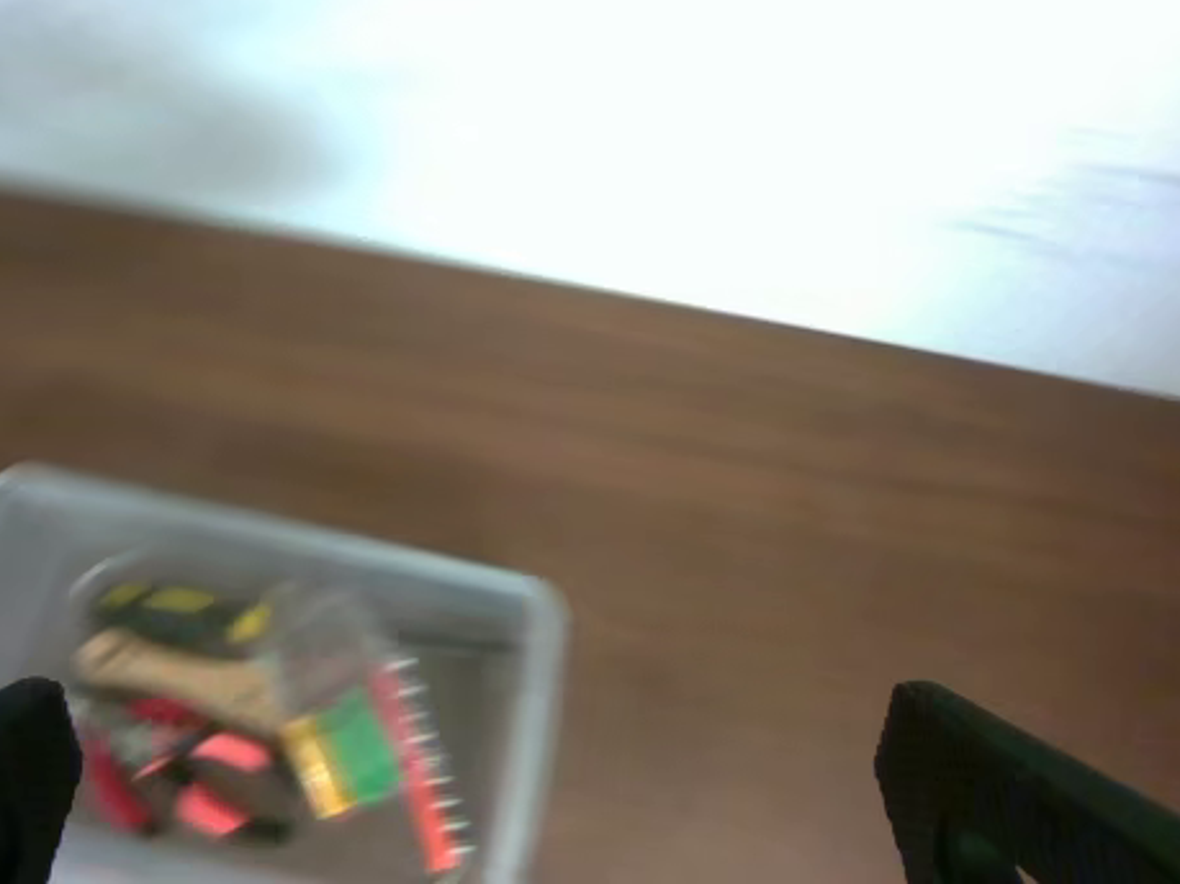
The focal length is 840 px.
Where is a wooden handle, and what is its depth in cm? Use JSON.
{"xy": [227, 689], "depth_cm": 48.4}
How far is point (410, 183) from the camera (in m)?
0.562
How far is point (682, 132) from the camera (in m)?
0.471
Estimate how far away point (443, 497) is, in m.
0.551
